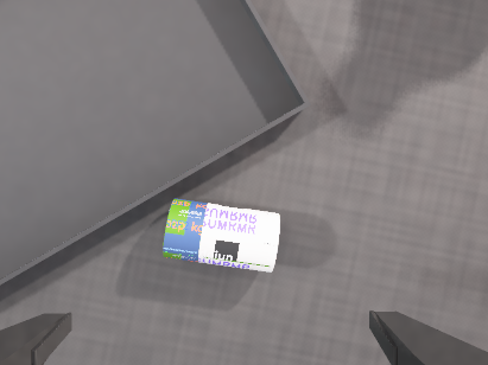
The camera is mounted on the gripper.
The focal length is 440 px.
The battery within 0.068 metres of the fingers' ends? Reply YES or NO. NO
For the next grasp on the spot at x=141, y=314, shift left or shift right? left
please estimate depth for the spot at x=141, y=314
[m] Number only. 0.267
